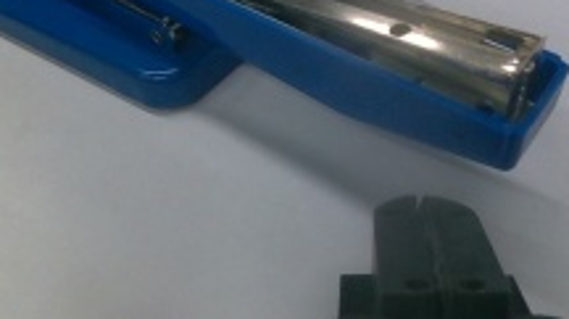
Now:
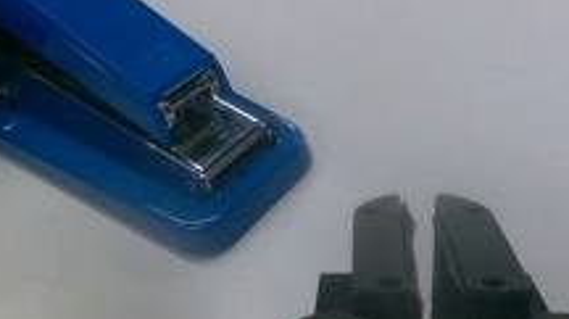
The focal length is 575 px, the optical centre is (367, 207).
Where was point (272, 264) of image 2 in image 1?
[238, 118]
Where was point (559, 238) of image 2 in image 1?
hidden
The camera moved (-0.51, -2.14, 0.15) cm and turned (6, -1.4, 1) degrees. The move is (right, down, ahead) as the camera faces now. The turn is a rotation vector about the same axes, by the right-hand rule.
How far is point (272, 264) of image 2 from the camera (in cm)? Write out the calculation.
Match in image 1: (238, 118)
Lens distortion: small
With the camera's turn undone = (238, 118) rotated by (-6, 1.4, -1) degrees = (253, 181)
Shift in y = 181 − 264 = -83 px
Pixels from centre = 181 − 207 = -26 px
Depth = (focal length × move down − pixels from centre × move ahead) / shift = (575 × (-2.14) − (-26) × 0.15) / (-83) = (-1230.5 − (-3.9)) / (-83) = -1226.6 / (-83) = 14.8 cm
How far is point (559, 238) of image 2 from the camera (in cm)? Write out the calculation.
Match in image 1: hidden, so can't triangulate
Estimated depth ≈ 15.3 cm
